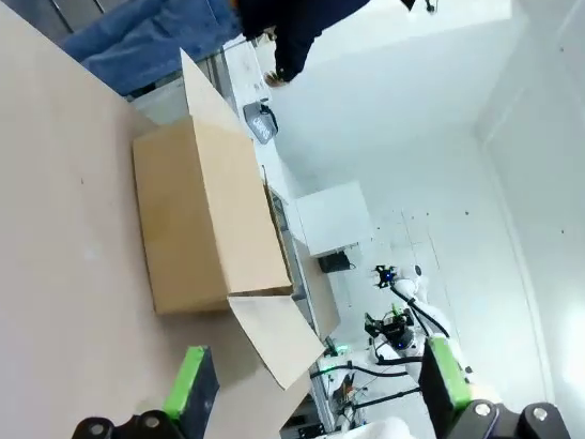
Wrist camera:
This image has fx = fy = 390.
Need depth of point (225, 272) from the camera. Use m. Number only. 0.446
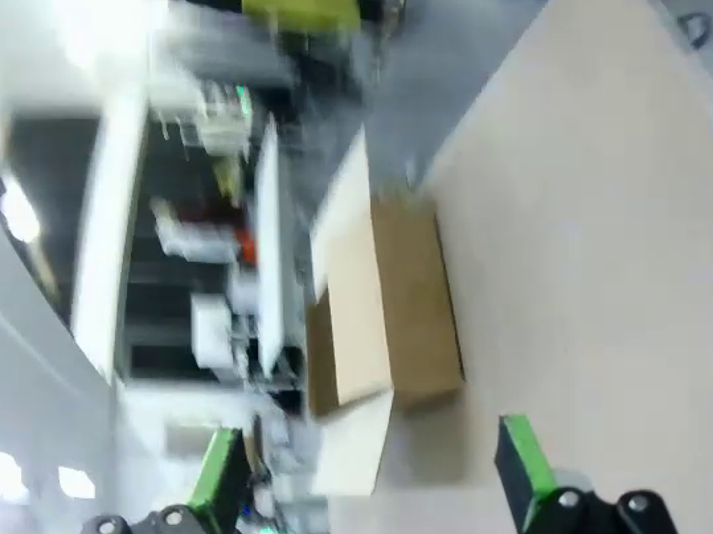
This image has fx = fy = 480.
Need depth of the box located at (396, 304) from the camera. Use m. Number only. 0.596
